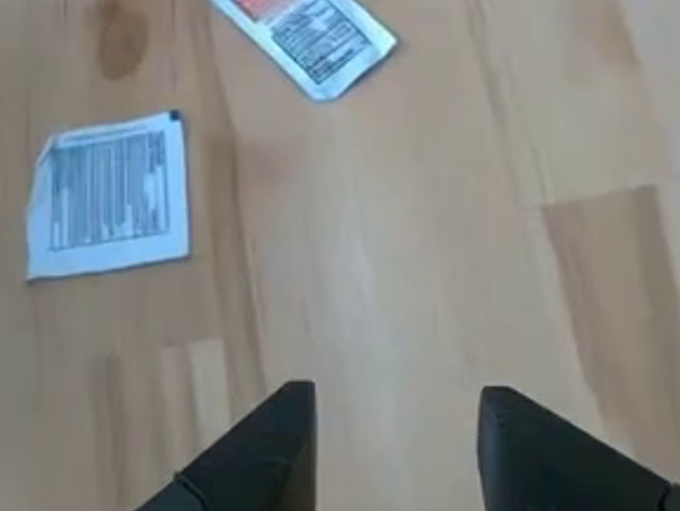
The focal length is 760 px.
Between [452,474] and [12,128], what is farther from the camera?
[12,128]

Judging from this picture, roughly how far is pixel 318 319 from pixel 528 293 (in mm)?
58

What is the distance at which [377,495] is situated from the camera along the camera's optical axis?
192 mm

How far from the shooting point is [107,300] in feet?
0.73

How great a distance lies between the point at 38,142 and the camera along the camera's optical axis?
0.811ft

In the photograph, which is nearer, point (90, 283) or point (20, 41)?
point (90, 283)

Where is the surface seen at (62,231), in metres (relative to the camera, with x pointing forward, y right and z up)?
(0.234, -0.085, 0.007)

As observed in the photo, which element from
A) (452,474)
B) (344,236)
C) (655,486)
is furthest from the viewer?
(344,236)

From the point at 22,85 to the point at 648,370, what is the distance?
0.700 feet

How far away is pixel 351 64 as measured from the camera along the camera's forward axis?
240mm

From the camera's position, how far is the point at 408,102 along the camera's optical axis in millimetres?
232

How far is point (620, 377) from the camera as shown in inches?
7.64

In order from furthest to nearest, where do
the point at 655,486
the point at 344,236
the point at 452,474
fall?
the point at 344,236
the point at 452,474
the point at 655,486

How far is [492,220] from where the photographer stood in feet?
0.70

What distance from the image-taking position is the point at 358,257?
21.7cm

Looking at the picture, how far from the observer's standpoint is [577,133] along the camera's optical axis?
22.0cm

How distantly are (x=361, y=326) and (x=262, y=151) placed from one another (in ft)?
0.21

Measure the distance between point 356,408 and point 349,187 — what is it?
0.07 metres

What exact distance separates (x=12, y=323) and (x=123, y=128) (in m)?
0.07

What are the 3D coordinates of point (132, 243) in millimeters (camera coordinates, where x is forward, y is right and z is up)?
(228, -62, 3)

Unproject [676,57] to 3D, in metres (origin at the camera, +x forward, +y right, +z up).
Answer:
(0.225, 0.098, 0.057)

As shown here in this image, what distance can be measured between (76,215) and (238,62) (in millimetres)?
70
